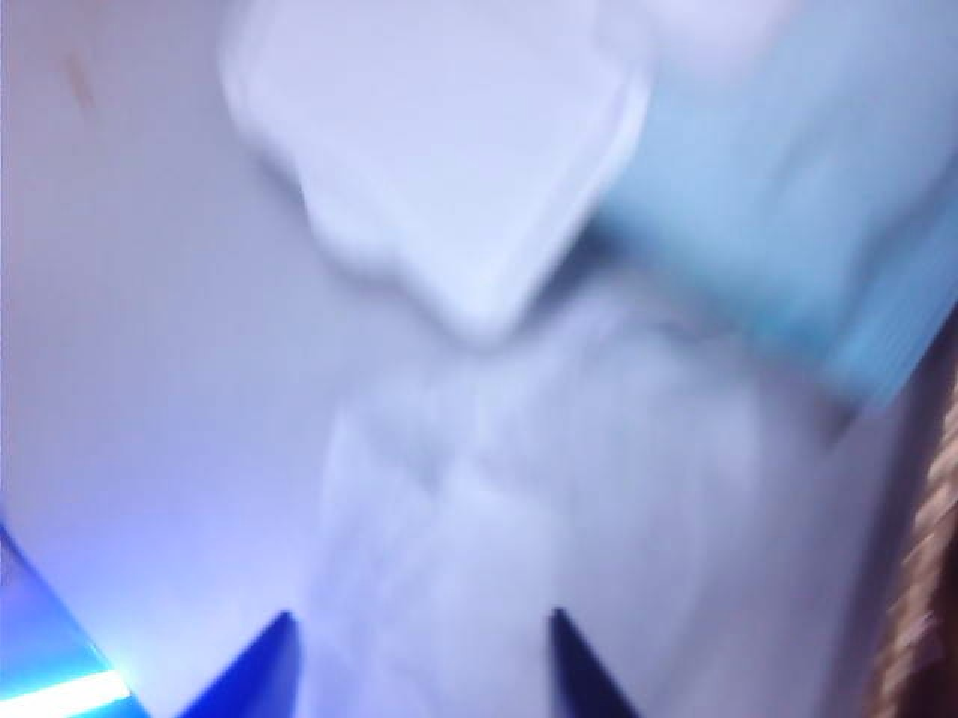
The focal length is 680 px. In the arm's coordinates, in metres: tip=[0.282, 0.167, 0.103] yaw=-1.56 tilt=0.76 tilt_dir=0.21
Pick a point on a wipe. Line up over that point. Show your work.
Wipe: at (494, 494)
Spot straight below the gripper: (514, 562)
Gap right in the picture ≈ -0.006 m
Gap up in the picture ≈ 0.017 m
Picture right, in the arm's axes = (cos(yaw), sin(yaw)) = (cos(-1.56), sin(-1.56)) = (0.011, -1.000)
Picture up, in the arm's axes = (-sin(yaw), cos(yaw)) = (1.000, 0.011)
Move = gap right · picture right + gap up · picture up = -0.006 · (0.011, -1.000) + 0.017 · (1.000, 0.011) = (0.017, 0.006) m
Goal = tip + move = (0.282, 0.167) + (0.017, 0.006) = (0.299, 0.173) m
Length of the move = √(0.017² + 0.006²) = 0.018 m
Lined up before moving (within 0.02 m)? 0.018 < 0.02, so yes
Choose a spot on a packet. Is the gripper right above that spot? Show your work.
Packet: at (780, 223)
Spot straight below the gripper: (514, 562)
Gap right in the picture ≈ 0.057 m
Gap up in the picture ≈ 0.069 m
Picture right, in the arm's axes = (cos(yaw), sin(yaw)) = (cos(-1.56), sin(-1.56)) = (0.011, -1.000)
Picture up, in the arm's axes = (-sin(yaw), cos(yaw)) = (1.000, 0.011)
Move = gap right · picture right + gap up · picture up = 0.057 · (0.011, -1.000) + 0.069 · (1.000, 0.011) = (0.070, -0.056) m
Goal = tip + move = (0.282, 0.167) + (0.070, -0.056) = (0.352, 0.111) m
Length of the move = √(0.070² + (-0.056)²) = 0.090 m
Lined up (within 0.02 m)? 0.090 ≥ 0.02, so no
